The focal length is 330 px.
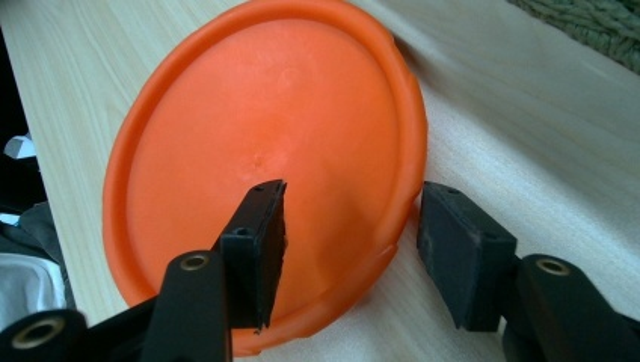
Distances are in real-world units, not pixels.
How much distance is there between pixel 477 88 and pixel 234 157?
104 mm

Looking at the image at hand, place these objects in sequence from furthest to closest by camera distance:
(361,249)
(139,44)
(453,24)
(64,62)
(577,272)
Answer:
(64,62) → (139,44) → (453,24) → (361,249) → (577,272)

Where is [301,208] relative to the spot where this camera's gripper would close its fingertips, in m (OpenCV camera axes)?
(-0.016, 0.005, 0.020)

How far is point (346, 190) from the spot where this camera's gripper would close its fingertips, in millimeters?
12

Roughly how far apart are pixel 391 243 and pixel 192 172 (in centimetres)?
9.8

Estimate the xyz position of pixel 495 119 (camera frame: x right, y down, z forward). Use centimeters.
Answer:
(6.3, -2.2, 11.6)

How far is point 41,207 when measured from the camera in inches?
14.50

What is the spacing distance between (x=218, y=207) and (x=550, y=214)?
0.121 metres

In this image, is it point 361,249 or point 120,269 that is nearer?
point 361,249

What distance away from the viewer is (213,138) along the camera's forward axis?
154 millimetres

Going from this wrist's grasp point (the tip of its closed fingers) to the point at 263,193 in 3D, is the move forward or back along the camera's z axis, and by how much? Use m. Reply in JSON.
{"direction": "back", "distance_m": 0.023}

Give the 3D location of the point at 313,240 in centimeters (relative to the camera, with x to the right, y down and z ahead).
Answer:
(-0.2, 2.3, 12.6)

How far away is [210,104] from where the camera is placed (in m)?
0.156

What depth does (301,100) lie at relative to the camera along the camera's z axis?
14.0 centimetres

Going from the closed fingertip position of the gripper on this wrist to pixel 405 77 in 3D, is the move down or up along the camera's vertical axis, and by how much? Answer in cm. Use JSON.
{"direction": "up", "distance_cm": 4.2}

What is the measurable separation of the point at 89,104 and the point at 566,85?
0.268 meters

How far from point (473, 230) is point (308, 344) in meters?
0.082

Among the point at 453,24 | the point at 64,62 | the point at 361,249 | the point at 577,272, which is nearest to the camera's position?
the point at 577,272

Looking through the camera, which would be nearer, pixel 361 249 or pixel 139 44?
pixel 361 249

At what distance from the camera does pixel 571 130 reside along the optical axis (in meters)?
0.106

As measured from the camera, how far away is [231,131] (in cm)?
15.1

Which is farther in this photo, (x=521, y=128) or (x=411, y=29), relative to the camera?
(x=411, y=29)

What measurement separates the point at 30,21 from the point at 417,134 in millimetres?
377

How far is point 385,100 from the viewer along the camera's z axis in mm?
120

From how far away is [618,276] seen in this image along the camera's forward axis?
0.093 metres

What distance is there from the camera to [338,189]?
12.6cm

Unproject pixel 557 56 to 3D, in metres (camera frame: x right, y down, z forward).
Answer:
(0.083, -0.043, 0.114)
